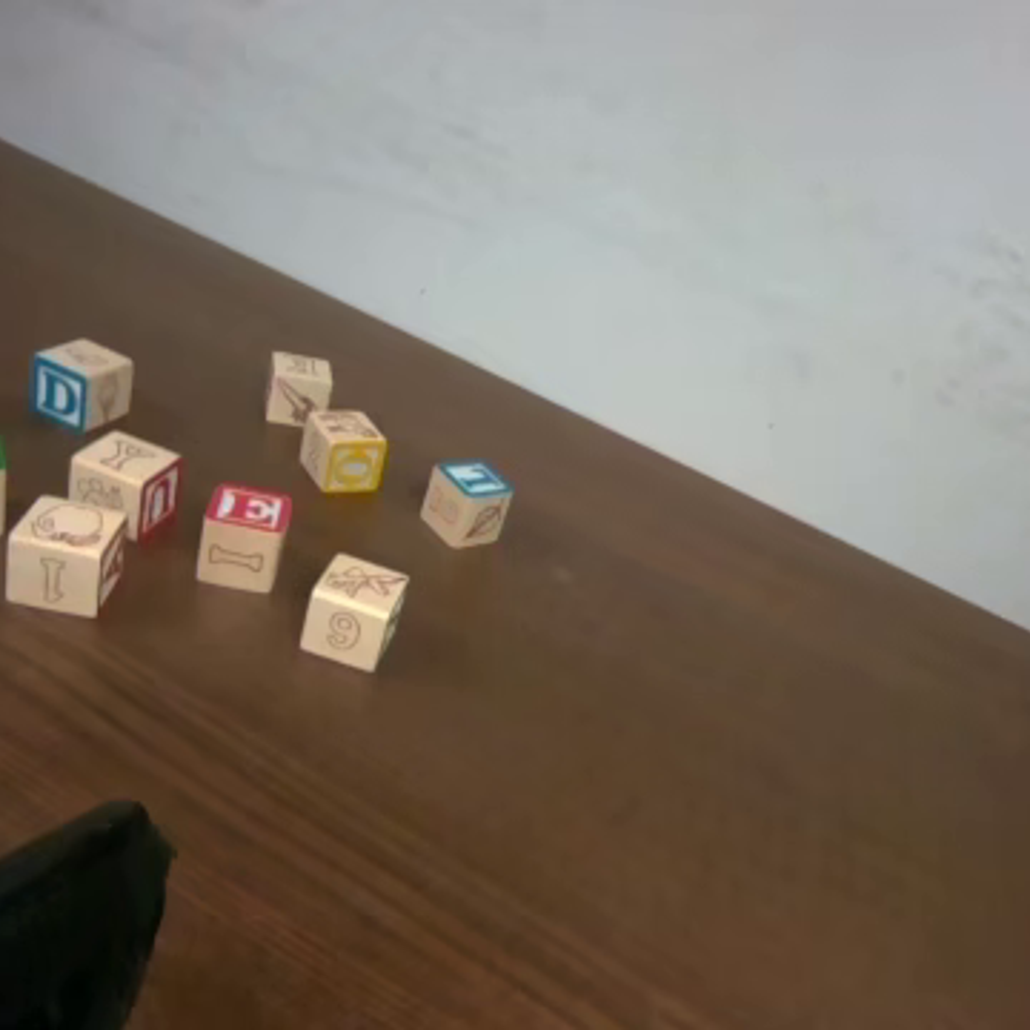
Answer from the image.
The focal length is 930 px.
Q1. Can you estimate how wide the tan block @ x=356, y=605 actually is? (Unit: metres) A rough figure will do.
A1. 0.03 m

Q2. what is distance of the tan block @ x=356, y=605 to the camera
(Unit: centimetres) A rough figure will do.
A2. 35 cm

